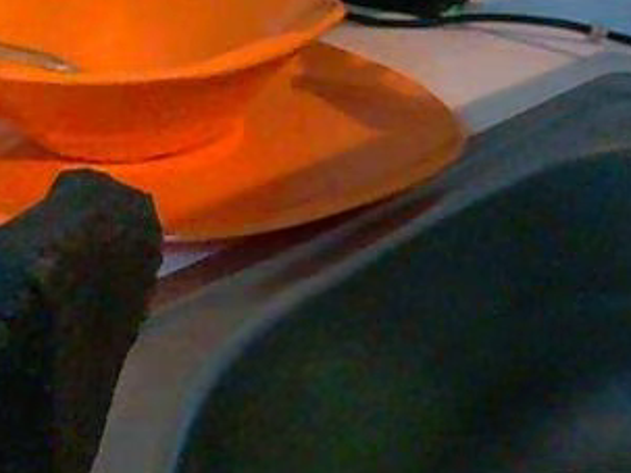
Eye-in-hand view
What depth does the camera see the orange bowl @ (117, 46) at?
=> Approximately 43.3 cm.
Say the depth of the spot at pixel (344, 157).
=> Approximately 36.1 cm.
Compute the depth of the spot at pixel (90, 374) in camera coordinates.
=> Approximately 8.5 cm.
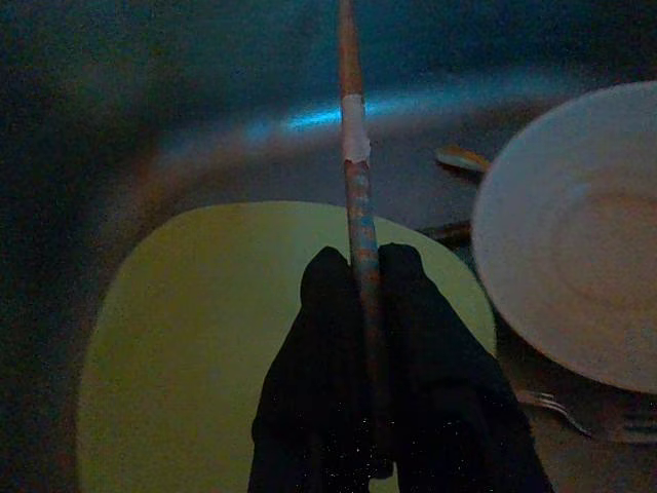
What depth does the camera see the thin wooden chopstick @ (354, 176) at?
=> Approximately 10.7 cm.
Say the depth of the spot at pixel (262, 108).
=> Approximately 29.7 cm.
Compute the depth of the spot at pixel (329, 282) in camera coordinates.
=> Approximately 8.2 cm.
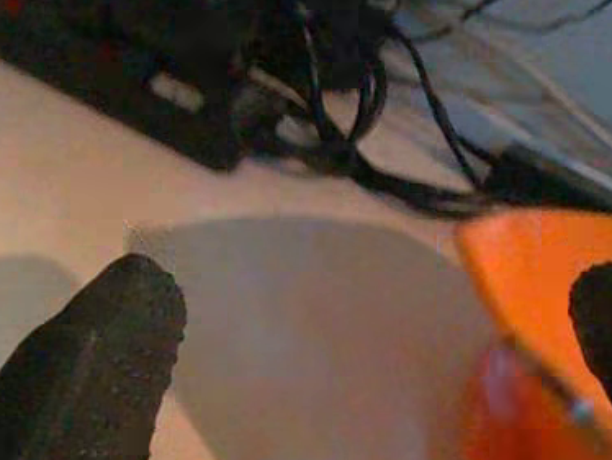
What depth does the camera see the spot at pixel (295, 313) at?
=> Approximately 23.4 cm.
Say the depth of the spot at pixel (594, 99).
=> Approximately 45.4 cm.
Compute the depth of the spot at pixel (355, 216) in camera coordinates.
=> Approximately 32.8 cm.
